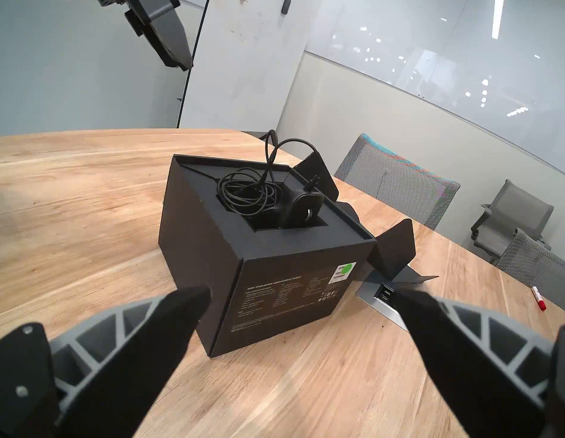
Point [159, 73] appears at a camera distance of 2.0 meters.
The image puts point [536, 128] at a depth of 1.9 meters.
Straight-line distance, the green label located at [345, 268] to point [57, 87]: 2.1 meters.
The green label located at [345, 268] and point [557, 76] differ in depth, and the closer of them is the green label located at [345, 268].
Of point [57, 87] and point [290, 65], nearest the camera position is point [57, 87].
